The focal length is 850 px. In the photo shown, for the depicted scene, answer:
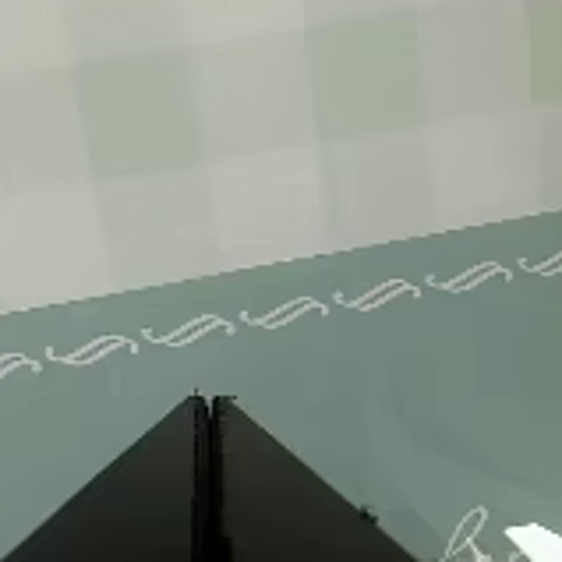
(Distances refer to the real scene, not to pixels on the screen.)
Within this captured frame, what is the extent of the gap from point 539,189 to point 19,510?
22.1 centimetres

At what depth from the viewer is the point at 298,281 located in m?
0.304

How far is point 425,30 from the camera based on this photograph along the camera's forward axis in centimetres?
29.6

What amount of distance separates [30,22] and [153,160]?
0.059 meters

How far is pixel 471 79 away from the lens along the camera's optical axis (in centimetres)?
30.2

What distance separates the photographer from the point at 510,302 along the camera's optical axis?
0.321 metres

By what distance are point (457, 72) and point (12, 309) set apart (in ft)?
0.573

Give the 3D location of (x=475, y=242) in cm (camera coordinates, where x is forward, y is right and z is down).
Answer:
(31.4, 7.0, -1.4)

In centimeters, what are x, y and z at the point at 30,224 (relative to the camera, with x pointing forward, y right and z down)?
(28.3, -8.5, -1.9)

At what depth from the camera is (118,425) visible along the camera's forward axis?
0.988 feet

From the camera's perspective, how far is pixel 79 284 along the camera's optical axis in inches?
11.40

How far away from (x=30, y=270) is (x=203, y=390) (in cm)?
7.5

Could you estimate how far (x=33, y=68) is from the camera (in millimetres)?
274

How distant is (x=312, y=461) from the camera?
0.318 metres

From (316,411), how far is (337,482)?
3.0cm

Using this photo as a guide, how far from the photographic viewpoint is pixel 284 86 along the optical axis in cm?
29.1

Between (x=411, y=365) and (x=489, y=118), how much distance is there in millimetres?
93

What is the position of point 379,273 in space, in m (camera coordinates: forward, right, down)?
(0.310, 0.035, -0.003)
